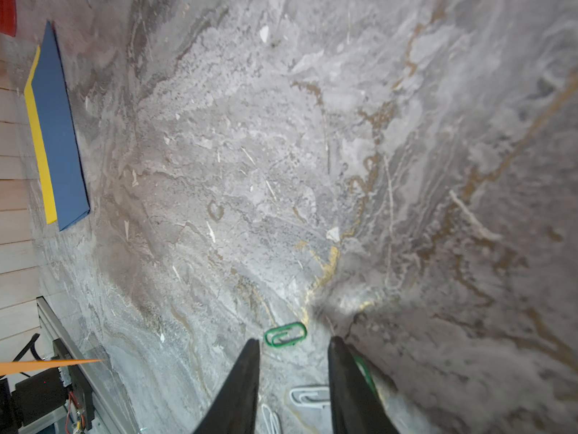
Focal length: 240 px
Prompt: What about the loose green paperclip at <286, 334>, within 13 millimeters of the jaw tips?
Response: no

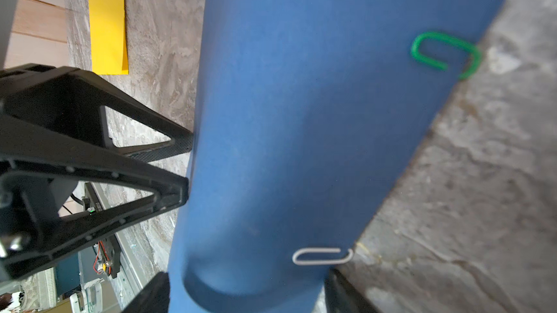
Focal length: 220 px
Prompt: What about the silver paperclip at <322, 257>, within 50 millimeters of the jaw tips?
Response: yes

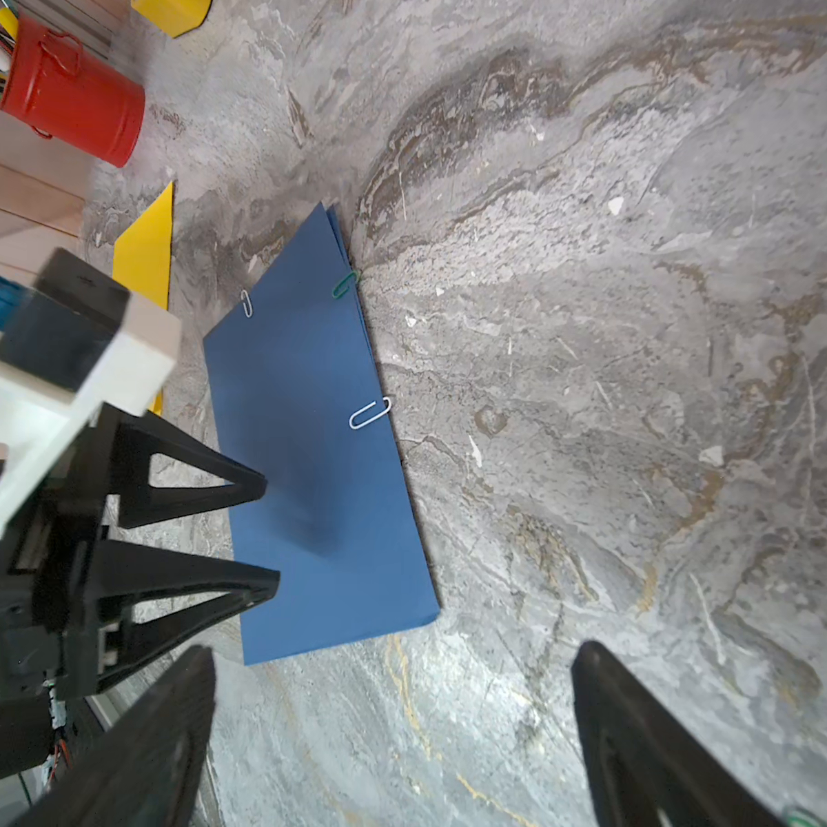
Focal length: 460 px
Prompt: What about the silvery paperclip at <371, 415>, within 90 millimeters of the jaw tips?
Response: no

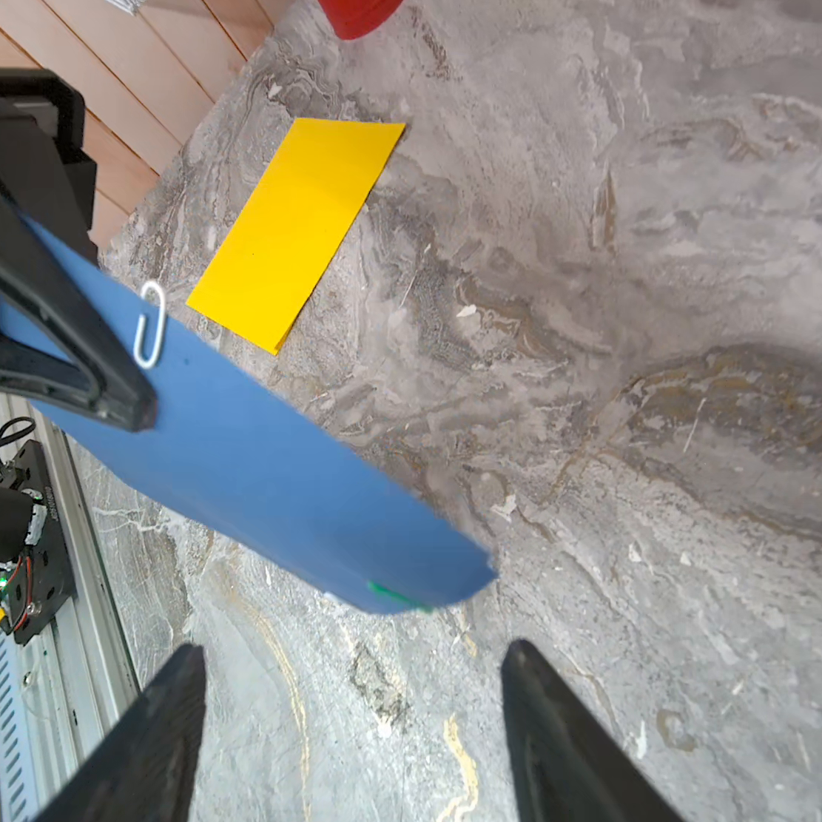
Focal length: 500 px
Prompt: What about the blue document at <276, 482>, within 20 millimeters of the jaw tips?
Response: no

